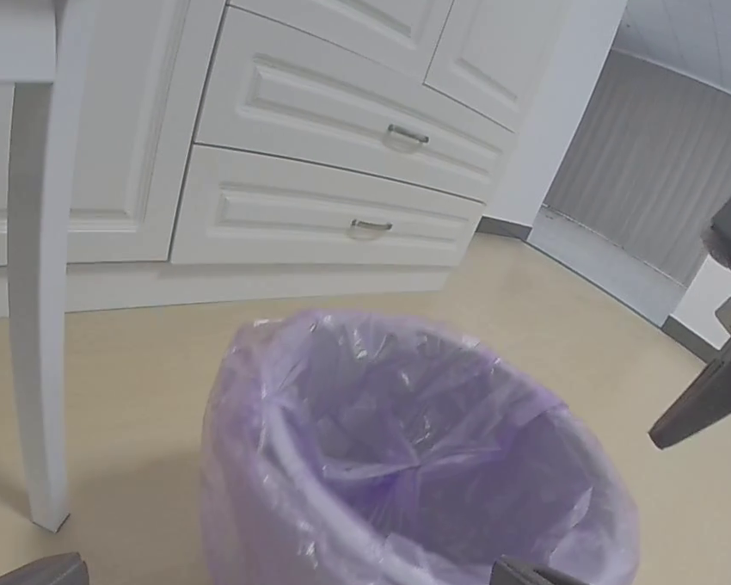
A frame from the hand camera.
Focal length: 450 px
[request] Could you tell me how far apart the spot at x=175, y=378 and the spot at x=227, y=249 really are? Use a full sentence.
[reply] The estimated distance from the spot at x=227, y=249 to the spot at x=175, y=378 is 24 cm.
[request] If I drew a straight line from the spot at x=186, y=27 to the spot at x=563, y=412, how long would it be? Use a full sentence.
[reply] The 3D distance between the spot at x=186, y=27 and the spot at x=563, y=412 comes to 56 cm.
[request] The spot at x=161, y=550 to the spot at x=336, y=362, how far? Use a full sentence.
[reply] The real-world distance between the spot at x=161, y=550 and the spot at x=336, y=362 is approximately 24 cm.
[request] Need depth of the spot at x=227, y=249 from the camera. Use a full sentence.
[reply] The spot at x=227, y=249 sits 68 cm from the camera.
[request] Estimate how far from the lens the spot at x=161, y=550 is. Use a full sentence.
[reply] Measured from the camera, the spot at x=161, y=550 is 32 cm away.
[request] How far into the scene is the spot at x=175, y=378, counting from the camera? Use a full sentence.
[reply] The distance between the camera and the spot at x=175, y=378 comes out to 53 cm.
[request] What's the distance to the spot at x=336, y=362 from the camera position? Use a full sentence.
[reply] From the viewpoint of this photo, the spot at x=336, y=362 is 28 cm away.
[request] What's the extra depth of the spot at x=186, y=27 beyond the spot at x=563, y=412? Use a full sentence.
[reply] The depth offset of the spot at x=186, y=27 relative to the spot at x=563, y=412 is 17 cm.
